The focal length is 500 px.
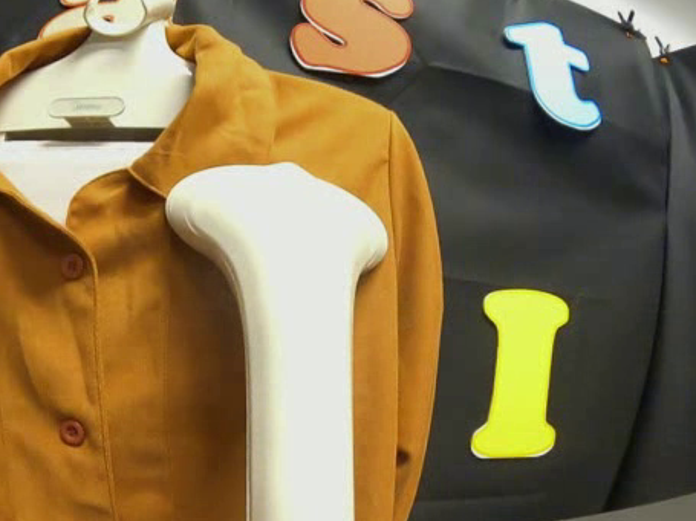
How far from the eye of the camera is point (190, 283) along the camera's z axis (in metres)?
0.239

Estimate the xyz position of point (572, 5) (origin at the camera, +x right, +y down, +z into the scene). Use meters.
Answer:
(0.498, -0.672, 0.887)

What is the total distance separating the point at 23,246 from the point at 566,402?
814mm

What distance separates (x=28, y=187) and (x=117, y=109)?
7.5cm

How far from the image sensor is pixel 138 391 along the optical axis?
0.220 meters

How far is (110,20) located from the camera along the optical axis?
635 mm

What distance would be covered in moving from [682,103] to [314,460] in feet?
3.912

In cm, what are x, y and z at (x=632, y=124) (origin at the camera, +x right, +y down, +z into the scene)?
(56.6, -33.7, 85.7)

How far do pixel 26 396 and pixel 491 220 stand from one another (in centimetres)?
68.9

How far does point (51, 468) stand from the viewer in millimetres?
200

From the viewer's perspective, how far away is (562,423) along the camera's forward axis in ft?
2.482

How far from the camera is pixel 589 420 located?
2.536ft

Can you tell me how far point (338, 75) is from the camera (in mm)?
724

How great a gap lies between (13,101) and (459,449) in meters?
0.748

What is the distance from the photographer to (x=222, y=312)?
0.786 feet

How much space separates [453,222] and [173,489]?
0.615m

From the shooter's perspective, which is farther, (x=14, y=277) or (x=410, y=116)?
(x=410, y=116)

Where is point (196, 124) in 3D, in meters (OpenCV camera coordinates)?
(-0.076, -0.083, 0.244)

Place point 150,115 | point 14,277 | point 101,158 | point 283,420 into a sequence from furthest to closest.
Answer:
1. point 150,115
2. point 101,158
3. point 14,277
4. point 283,420

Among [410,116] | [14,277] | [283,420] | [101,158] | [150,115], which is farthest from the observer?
[410,116]

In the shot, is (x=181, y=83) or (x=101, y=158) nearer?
(x=101, y=158)

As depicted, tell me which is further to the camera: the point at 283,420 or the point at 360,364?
the point at 360,364

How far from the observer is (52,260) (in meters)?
0.220
